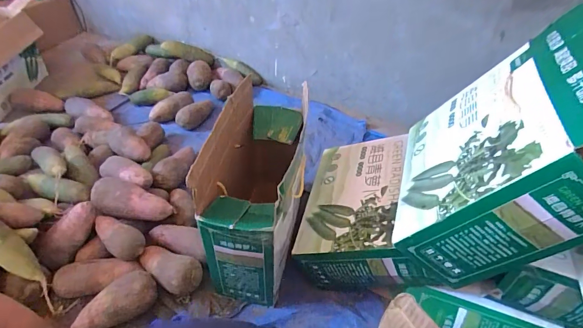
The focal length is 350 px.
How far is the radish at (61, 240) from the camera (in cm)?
75.8
